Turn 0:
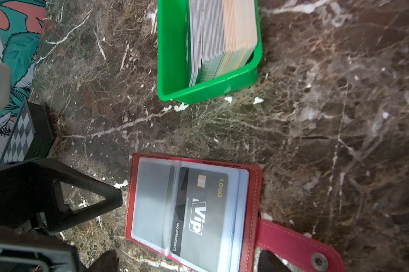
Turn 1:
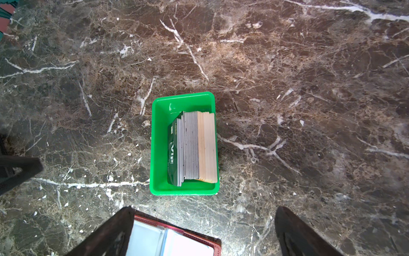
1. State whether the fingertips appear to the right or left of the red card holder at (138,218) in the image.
right
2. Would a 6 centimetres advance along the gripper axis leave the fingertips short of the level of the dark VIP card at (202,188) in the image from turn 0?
yes
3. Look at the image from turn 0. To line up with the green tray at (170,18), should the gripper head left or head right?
left
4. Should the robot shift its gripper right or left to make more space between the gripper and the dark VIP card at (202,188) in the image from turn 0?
left
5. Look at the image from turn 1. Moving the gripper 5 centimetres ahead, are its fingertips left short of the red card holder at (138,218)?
yes
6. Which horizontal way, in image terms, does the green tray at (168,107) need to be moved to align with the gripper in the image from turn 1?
right
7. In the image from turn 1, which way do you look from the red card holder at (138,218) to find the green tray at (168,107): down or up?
up
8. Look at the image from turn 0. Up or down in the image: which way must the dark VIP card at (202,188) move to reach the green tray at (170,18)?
up
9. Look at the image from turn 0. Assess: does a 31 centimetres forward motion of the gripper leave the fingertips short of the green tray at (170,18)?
no
